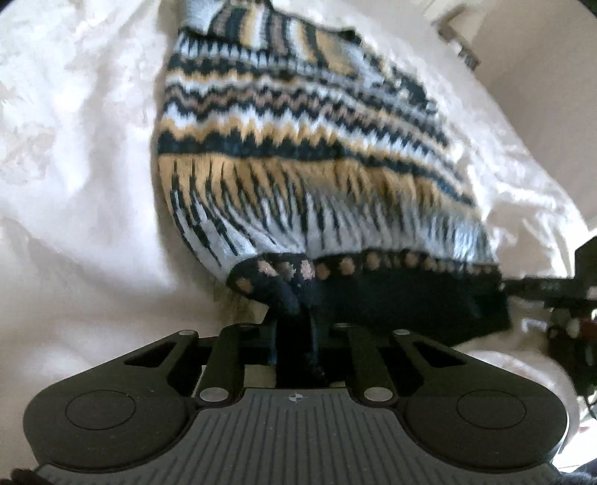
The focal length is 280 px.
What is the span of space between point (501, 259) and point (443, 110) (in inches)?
12.75

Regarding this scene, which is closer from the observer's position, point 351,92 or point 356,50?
point 351,92

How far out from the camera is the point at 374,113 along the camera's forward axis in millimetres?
278

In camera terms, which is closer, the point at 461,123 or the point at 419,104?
the point at 419,104

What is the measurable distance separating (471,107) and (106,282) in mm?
875

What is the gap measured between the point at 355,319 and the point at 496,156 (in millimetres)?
608

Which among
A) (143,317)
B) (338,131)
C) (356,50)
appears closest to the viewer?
(143,317)

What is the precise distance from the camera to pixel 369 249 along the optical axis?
8.10 inches

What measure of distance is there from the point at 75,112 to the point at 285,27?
0.299 meters

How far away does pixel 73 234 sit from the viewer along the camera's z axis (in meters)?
0.111

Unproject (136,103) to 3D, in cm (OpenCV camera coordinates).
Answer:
(-11.2, -10.3, 15.2)

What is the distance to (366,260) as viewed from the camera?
0.200 meters

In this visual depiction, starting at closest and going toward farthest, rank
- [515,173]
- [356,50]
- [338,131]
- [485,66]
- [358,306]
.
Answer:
[358,306], [338,131], [356,50], [515,173], [485,66]

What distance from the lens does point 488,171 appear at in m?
0.427

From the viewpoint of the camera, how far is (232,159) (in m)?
0.177

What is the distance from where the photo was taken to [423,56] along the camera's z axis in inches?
23.76

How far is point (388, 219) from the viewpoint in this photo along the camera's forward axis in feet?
0.736

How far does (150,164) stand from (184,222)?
0.045m

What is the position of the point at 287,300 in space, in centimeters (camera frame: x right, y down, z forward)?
(-0.4, 2.4, 13.0)

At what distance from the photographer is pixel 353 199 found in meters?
0.214

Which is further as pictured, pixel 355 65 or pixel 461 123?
pixel 461 123

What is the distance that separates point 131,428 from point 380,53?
60.7 centimetres

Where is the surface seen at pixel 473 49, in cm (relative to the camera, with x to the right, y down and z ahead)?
(113.4, -127.5, 113.4)
